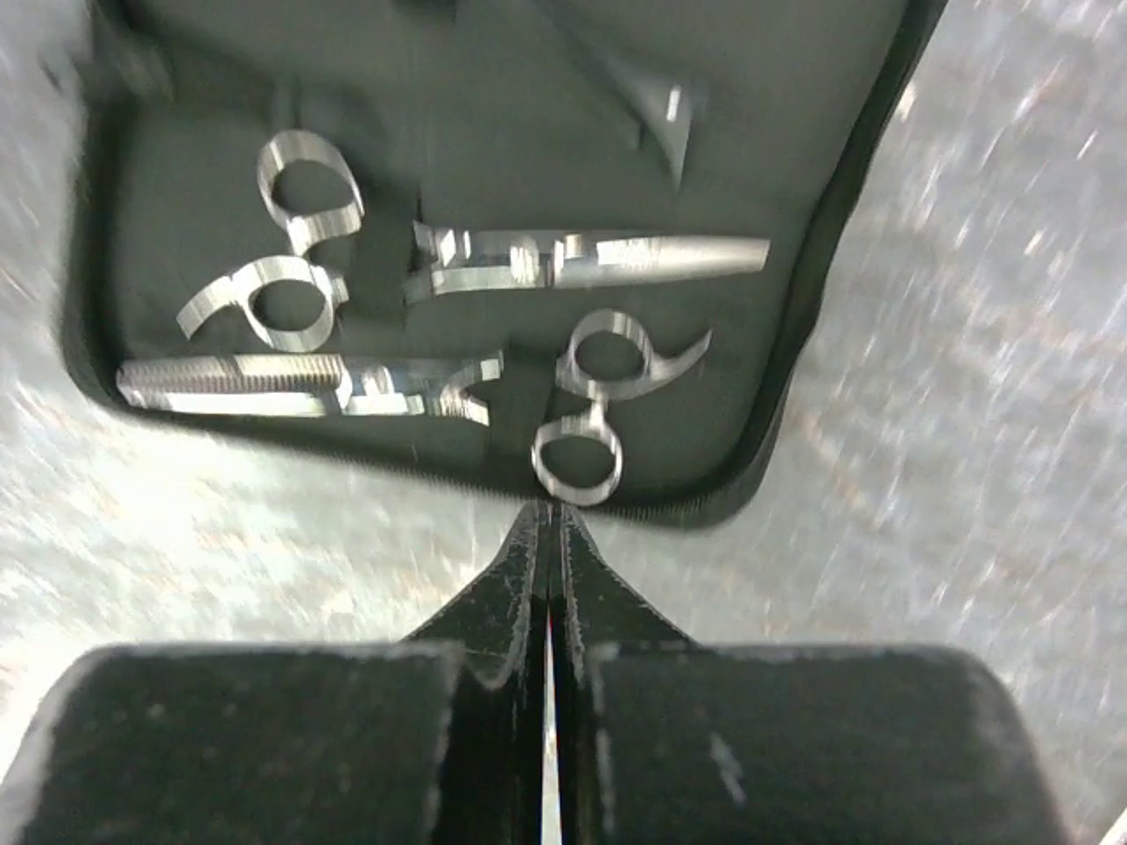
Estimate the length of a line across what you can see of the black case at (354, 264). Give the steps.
Physical size: about 22.4 cm
Opposite edges: (69, 264), (828, 264)
Apparent size = 828 - 69 = 759 px
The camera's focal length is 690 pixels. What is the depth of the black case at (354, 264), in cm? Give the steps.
Distance from the camera = focal length * physical size / apparent size = 690 * 22.4 / 759 = 20.4 cm
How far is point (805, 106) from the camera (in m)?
0.206
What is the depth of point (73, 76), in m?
0.188
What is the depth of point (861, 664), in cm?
3.4
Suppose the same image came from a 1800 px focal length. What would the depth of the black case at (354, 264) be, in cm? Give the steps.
Distance from the camera = focal length * physical size / apparent size = 1800 * 22.4 / 759 = 53.1 cm
